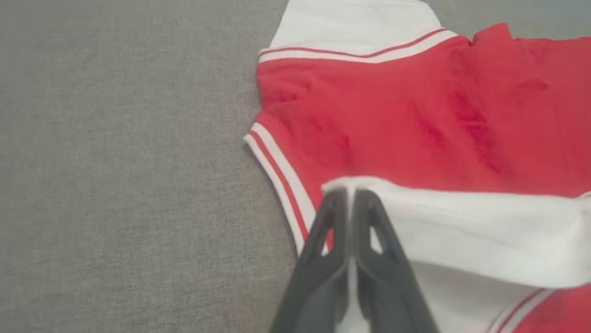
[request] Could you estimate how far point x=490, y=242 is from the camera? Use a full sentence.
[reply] The depth of point x=490, y=242 is 12.3 centimetres.
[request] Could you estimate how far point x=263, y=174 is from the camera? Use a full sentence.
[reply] The depth of point x=263, y=174 is 22.3 centimetres.
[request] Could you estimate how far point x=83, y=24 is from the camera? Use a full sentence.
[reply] The depth of point x=83, y=24 is 29.2 centimetres.
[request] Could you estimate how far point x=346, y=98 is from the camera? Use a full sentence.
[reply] The depth of point x=346, y=98 is 25.3 centimetres.
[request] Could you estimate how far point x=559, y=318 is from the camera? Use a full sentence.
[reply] The depth of point x=559, y=318 is 18.6 centimetres.
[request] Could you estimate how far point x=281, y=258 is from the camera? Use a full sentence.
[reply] The depth of point x=281, y=258 is 19.7 centimetres.
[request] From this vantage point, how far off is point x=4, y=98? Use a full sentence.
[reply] The camera's distance to point x=4, y=98 comes out to 24.2 centimetres.
